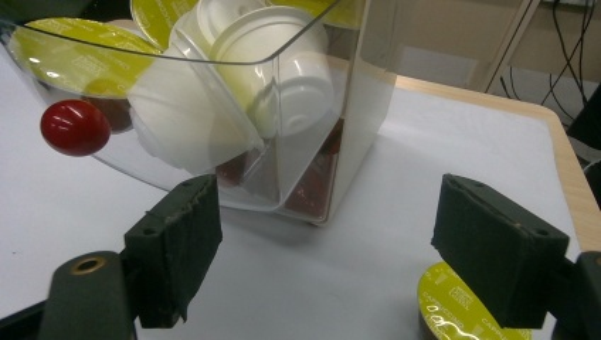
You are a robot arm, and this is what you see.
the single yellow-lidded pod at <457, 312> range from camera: 15 centimeters.
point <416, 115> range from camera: 36 centimeters.
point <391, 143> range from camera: 32 centimeters.
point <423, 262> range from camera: 21 centimeters.
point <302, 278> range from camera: 20 centimeters.
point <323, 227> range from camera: 23 centimeters.
